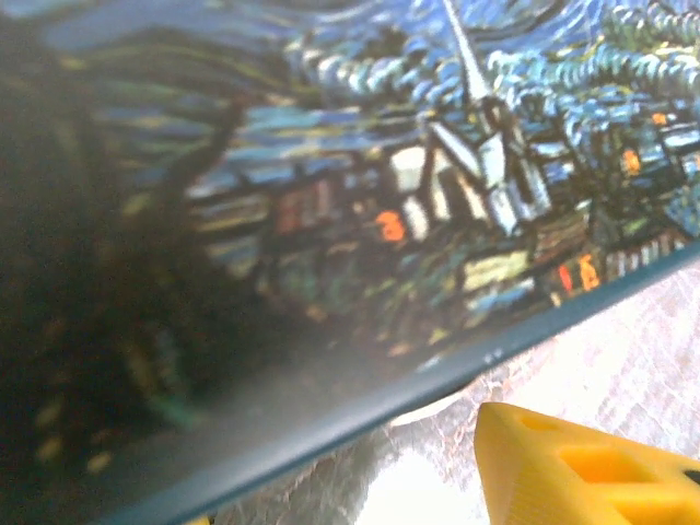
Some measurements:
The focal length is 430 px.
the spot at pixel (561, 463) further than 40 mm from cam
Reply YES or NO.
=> YES
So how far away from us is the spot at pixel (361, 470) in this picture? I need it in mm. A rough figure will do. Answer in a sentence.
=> In this image, the depth of the spot at pixel (361, 470) is roughly 108 mm.
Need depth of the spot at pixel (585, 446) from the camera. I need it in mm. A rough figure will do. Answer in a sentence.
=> In this image, the depth of the spot at pixel (585, 446) is roughly 70 mm.
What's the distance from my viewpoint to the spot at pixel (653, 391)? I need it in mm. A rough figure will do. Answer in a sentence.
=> The distance between the lens and the spot at pixel (653, 391) is 160 mm.
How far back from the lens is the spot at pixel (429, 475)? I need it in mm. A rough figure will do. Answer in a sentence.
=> From the viewpoint of this photo, the spot at pixel (429, 475) is 116 mm away.
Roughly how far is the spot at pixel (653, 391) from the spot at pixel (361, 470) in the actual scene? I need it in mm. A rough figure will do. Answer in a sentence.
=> Measured in 3D, the distance from the spot at pixel (653, 391) to the spot at pixel (361, 470) is 123 mm.
